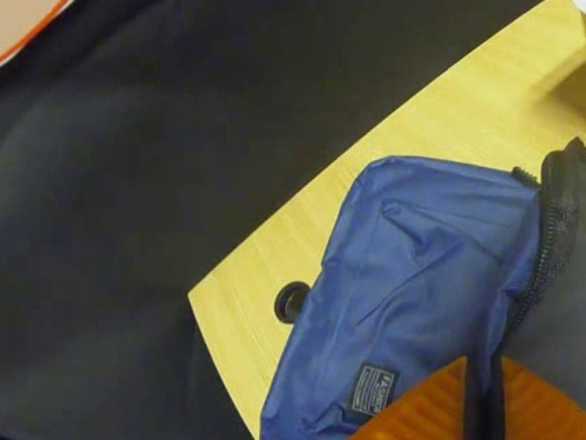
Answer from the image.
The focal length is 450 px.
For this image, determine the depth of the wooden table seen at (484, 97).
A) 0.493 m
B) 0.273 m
A)
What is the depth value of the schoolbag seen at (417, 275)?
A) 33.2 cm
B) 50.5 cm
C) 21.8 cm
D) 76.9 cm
A)
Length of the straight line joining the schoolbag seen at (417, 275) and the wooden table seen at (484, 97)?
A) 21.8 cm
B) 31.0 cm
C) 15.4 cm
B)
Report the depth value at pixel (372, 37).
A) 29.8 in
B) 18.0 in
B)
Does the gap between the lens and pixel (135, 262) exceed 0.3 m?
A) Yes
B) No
A)
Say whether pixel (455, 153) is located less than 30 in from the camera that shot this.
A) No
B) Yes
B)
